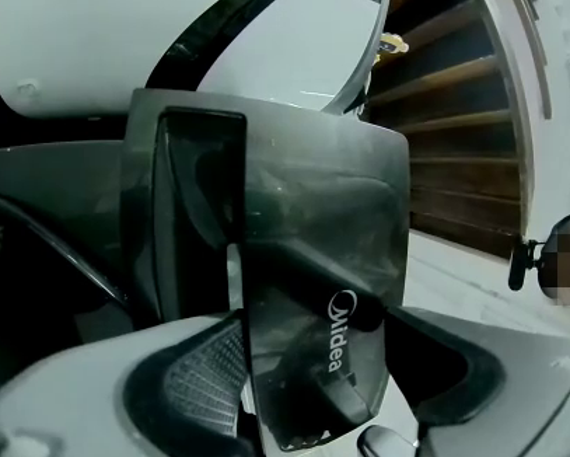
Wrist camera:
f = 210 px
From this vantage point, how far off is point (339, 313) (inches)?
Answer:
It's 4 in away.
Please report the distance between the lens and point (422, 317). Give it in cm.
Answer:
Roughly 8 cm.
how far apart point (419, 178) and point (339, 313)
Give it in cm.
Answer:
188 cm or so.
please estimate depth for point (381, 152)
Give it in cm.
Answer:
Roughly 10 cm.
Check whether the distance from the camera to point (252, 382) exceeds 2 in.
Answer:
Yes.
